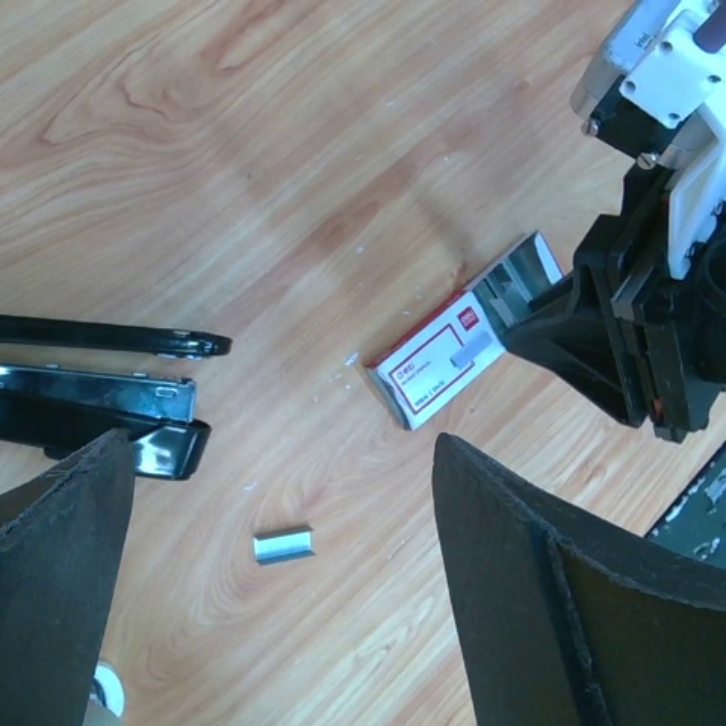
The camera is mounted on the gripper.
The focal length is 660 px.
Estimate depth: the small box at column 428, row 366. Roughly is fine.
33 cm

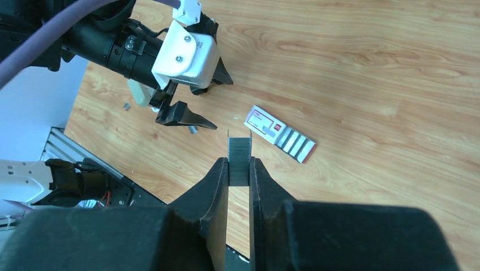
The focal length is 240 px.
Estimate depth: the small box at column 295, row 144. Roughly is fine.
39 cm

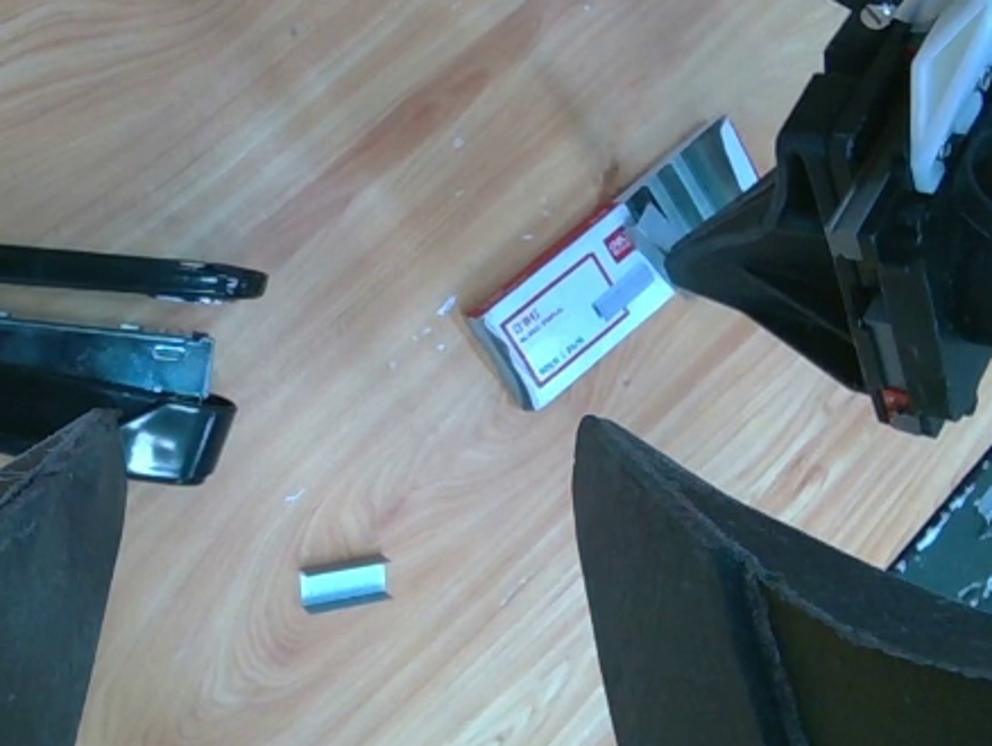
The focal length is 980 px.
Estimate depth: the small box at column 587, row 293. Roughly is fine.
33 cm

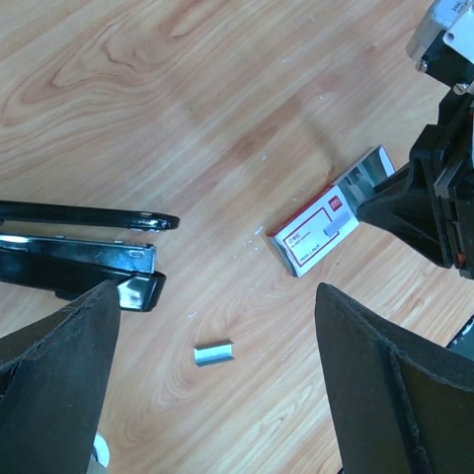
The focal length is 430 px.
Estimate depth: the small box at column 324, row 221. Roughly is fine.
33 cm

